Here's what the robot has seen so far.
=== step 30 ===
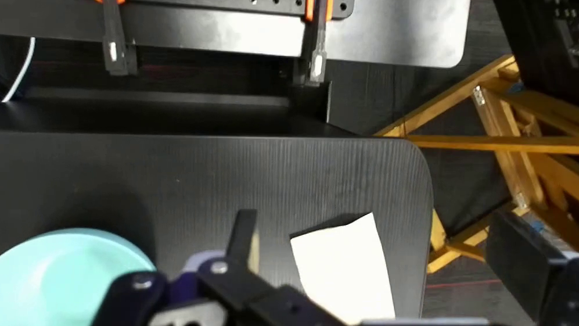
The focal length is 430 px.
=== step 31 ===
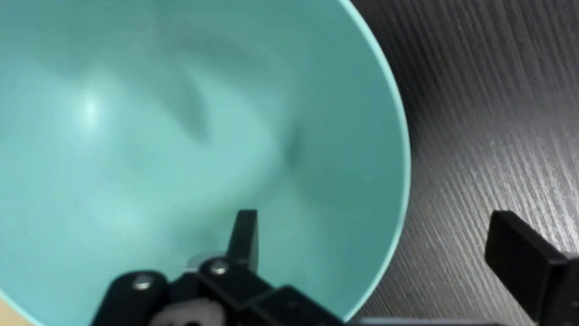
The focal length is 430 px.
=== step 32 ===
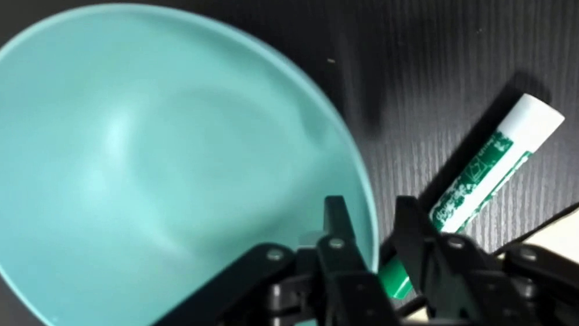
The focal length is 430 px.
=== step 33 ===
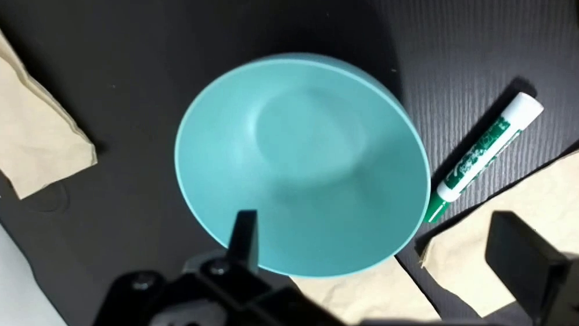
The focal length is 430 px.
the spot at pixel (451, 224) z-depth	352 mm
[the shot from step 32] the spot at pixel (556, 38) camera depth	177 mm
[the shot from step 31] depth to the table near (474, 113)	199 mm
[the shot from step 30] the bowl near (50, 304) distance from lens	447 mm
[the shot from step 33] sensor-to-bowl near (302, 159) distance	342 mm
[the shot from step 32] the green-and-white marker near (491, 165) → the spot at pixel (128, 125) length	165 mm
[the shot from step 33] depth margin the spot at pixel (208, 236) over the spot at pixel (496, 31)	143 mm
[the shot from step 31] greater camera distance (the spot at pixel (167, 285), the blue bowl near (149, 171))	The blue bowl near (149, 171)
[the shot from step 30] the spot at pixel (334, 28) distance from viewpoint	510 mm
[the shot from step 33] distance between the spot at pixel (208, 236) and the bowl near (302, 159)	140 mm
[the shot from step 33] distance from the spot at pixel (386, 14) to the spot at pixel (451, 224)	179 mm
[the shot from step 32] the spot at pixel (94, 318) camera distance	194 mm
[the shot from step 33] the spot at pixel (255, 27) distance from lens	304 mm
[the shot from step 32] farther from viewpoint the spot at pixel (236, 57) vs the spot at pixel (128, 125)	The spot at pixel (128, 125)
